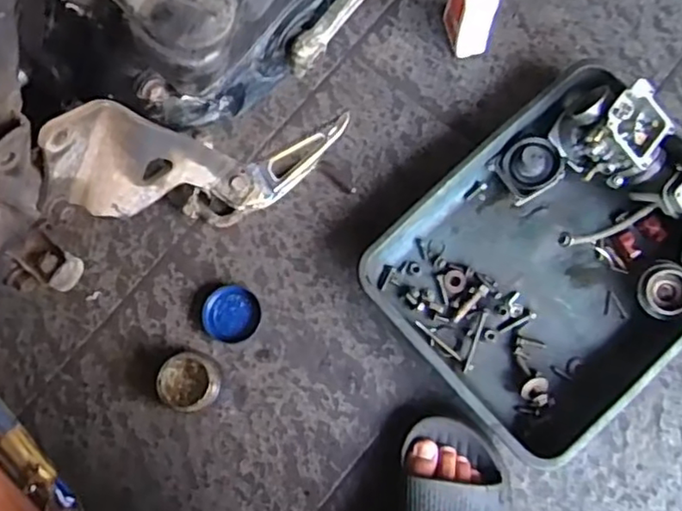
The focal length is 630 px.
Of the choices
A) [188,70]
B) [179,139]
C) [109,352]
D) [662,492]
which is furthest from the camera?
[109,352]

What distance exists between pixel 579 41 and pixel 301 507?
59.6 centimetres

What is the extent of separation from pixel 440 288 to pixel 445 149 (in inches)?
6.26

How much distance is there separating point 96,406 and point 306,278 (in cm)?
25.2

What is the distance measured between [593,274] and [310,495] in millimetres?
366

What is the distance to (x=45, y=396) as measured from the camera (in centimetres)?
64.9

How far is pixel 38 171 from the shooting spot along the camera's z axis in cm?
37.4

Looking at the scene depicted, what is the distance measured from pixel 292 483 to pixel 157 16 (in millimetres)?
465

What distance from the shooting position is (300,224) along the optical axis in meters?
0.678

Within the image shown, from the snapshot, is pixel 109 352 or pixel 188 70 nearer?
pixel 188 70

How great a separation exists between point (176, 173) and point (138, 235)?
0.929ft

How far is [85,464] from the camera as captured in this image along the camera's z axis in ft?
2.084

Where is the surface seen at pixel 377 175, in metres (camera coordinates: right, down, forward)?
(0.040, -0.087, 0.689)

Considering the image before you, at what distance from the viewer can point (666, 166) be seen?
0.621m

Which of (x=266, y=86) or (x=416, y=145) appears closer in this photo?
(x=266, y=86)

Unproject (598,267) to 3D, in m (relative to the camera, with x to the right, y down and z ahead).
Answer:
(0.269, 0.012, 0.657)

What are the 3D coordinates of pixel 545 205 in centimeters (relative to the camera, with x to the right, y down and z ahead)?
(21.8, -5.4, 67.2)

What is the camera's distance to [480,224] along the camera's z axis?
2.186ft

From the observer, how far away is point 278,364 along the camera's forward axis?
648mm

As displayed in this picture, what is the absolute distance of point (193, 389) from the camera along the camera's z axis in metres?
0.640

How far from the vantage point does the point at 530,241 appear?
0.662 meters

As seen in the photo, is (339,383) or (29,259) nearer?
(29,259)

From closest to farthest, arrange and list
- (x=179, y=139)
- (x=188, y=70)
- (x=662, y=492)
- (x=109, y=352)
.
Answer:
(x=188, y=70)
(x=179, y=139)
(x=662, y=492)
(x=109, y=352)
